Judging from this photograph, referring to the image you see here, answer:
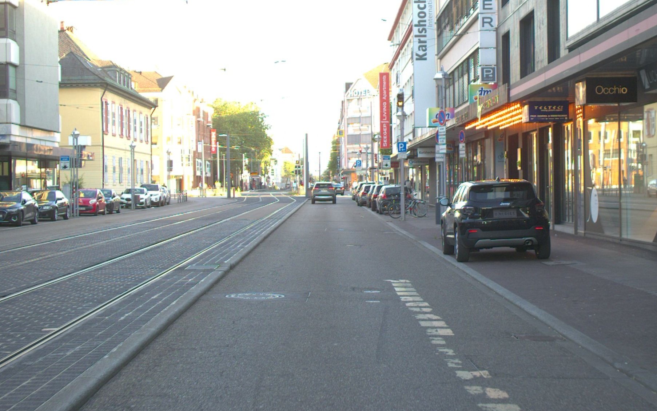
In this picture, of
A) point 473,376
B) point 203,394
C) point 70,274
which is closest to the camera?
point 203,394

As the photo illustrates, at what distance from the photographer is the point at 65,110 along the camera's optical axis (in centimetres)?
7527

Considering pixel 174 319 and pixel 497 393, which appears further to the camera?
pixel 174 319

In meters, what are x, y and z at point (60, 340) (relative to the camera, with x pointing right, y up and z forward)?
(-2.47, -1.24, 11.53)

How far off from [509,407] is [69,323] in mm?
5825

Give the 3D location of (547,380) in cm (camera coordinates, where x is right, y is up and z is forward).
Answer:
(170, -135, 970)

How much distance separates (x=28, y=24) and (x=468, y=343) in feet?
198

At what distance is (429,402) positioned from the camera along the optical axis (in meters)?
8.71

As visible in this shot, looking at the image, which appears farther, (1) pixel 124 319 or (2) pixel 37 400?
(1) pixel 124 319

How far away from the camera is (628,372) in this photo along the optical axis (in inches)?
404

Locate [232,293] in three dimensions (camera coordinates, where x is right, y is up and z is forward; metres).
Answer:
(-1.30, -1.19, 16.90)

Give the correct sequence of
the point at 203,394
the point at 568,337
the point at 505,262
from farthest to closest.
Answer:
1. the point at 505,262
2. the point at 568,337
3. the point at 203,394

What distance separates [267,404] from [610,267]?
1381 centimetres

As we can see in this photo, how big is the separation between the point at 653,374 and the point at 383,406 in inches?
106

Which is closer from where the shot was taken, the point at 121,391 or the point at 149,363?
the point at 121,391

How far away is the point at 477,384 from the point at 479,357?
1.55 metres

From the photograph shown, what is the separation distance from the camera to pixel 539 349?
1161cm

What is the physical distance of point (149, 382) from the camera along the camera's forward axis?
9.44 m

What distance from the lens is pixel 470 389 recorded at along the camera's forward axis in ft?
30.5

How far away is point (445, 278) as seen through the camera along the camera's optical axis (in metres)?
20.2

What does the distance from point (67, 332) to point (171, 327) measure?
103 cm

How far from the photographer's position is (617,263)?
22.1 metres

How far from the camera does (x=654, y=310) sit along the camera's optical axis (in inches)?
564
